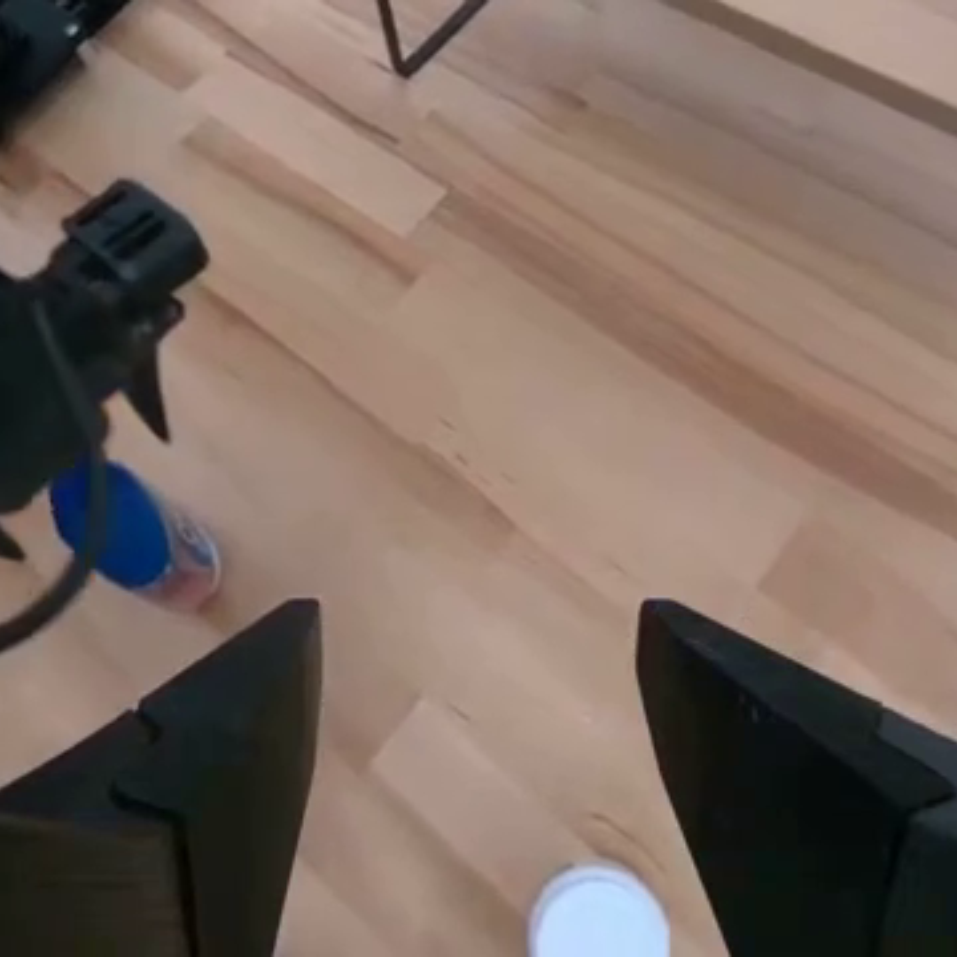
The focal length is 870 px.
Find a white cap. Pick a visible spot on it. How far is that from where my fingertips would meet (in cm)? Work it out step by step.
Where the fingertips would meet: at (489, 630), depth ≈ 10.9 cm
White cap: at (602, 918), depth ≈ 27.8 cm
Forward = object depth - fingertip depth = 27.8 - 10.9 = 16.9 cm
Right of the fingertips ≈ 5.3 cm
Down from the fingertips ≈ 12.2 cm
Straight-line distance = √(forward² + right² + down²) = √(16.9² + 5.3² + 12.2²) = 21.5 cm
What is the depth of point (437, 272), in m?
0.492
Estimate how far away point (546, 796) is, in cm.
38.3
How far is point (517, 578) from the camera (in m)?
0.421
